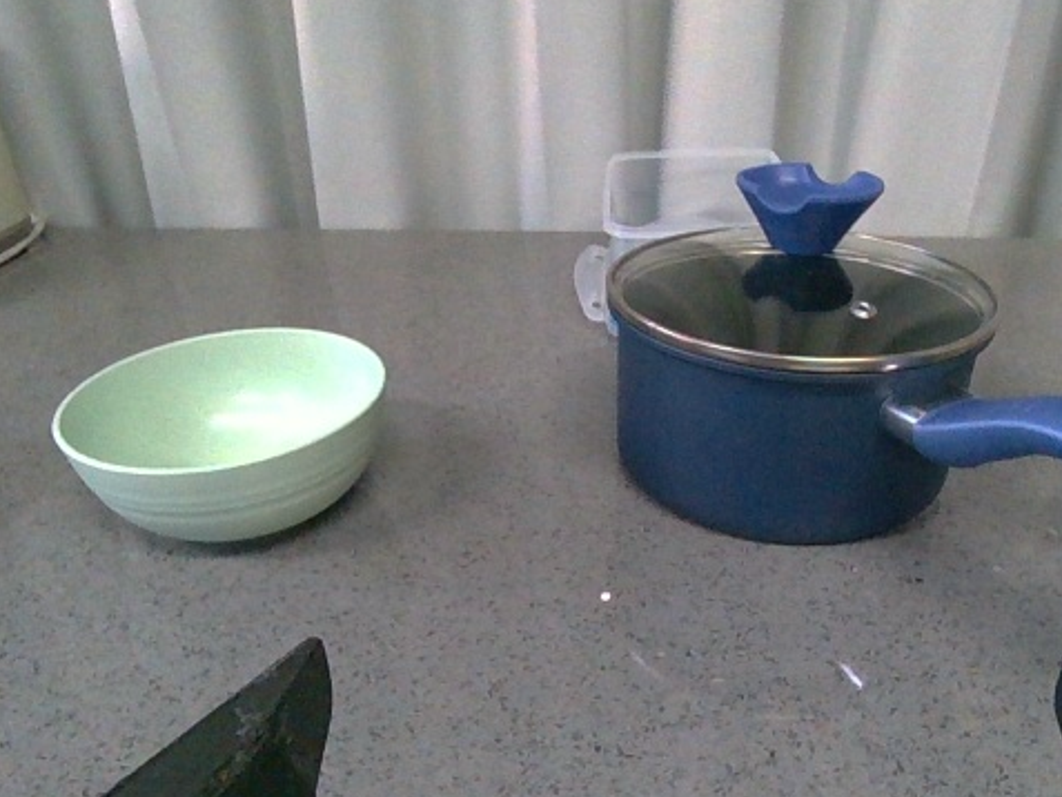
- the green bowl grasp width: 11.7 centimetres
- the green bowl depth from viewpoint: 43.3 centimetres
